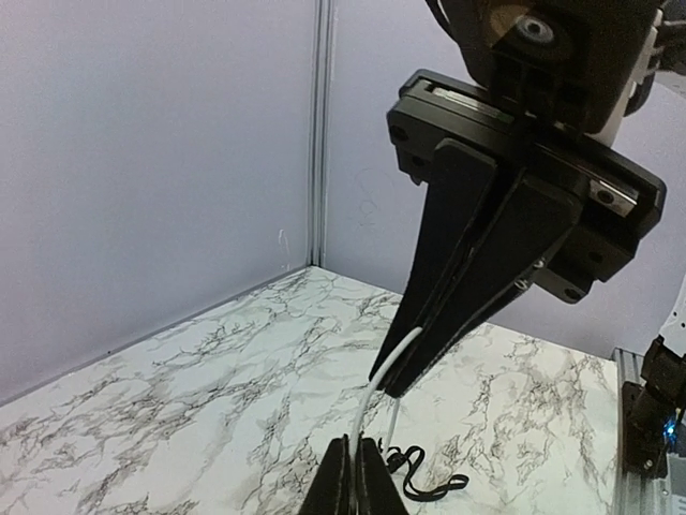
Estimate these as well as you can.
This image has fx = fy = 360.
pixel (95, 371) z-depth: 446 mm
pixel (621, 436) z-depth: 358 mm
pixel (199, 339) z-depth: 558 mm
pixel (657, 313) z-depth: 499 mm
pixel (644, 143) z-depth: 441 mm
pixel (573, 391) z-depth: 456 mm
pixel (532, 407) distance from lens: 432 mm
line length pixel (532, 407) to pixel (573, 391): 93 mm
